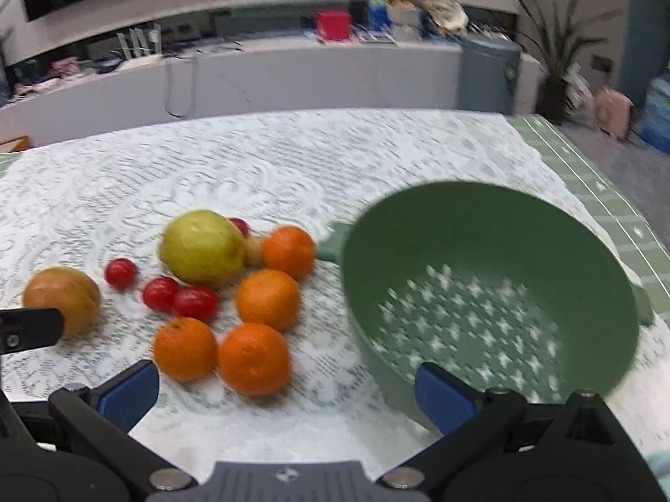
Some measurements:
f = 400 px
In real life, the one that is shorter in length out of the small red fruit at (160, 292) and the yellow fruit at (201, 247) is the small red fruit.
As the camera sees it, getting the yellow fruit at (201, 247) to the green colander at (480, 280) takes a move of 22.4 cm to the right, 2.6 cm down and 1.0 cm forward.
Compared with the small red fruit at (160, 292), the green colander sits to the right in the photo.
